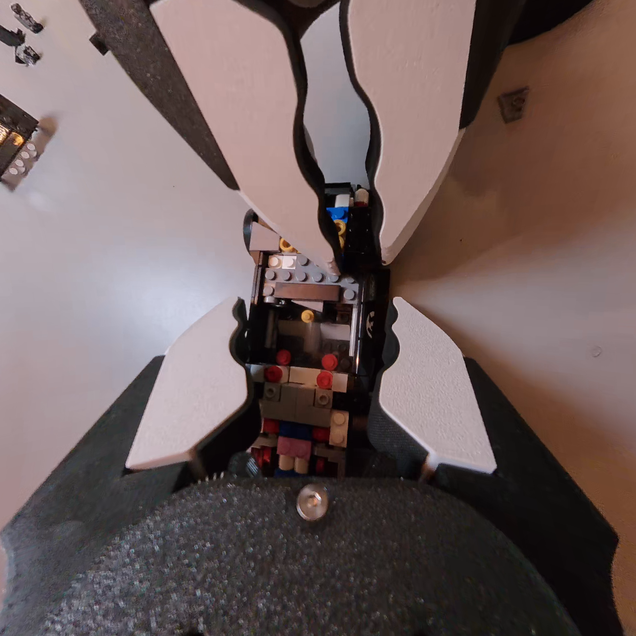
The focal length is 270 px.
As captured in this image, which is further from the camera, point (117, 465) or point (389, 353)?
point (389, 353)

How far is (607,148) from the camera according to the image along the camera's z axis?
0.133 m

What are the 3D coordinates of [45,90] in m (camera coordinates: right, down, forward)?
(-0.235, -0.195, 0.230)

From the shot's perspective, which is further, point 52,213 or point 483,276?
point 52,213

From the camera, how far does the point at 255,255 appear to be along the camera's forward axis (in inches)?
5.31

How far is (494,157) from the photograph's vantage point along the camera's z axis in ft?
0.473

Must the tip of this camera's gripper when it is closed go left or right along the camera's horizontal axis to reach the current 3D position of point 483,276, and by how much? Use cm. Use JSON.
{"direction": "right", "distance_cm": 8.6}

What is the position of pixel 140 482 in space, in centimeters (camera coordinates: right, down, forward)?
(-3.6, 3.4, 5.5)

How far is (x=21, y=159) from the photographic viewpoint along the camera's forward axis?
0.216m

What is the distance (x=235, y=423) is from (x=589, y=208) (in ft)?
0.608

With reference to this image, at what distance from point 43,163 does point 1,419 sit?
20.0 centimetres

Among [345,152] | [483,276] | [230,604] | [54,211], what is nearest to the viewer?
[230,604]

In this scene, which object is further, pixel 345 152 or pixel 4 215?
pixel 4 215

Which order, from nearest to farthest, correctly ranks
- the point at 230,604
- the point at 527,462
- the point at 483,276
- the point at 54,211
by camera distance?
1. the point at 230,604
2. the point at 527,462
3. the point at 483,276
4. the point at 54,211

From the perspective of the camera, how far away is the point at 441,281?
0.141 metres

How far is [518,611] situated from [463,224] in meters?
0.148

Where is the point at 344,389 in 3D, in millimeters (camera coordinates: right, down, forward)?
(12, 32, 118)

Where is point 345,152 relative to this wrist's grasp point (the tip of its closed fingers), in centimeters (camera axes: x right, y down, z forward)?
(1.8, -9.2, 2.0)

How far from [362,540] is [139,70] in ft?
0.363

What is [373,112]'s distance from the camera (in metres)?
0.071

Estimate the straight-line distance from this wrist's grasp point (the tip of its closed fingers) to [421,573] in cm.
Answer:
11.5

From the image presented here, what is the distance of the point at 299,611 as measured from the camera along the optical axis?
0.123 feet

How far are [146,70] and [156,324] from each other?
14.3 cm

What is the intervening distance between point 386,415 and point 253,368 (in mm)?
76

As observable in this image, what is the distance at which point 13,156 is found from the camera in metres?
0.213

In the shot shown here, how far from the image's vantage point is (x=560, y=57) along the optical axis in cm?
14.4

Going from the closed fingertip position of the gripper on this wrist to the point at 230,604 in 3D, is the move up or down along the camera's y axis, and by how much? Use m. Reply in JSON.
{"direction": "down", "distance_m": 0.050}
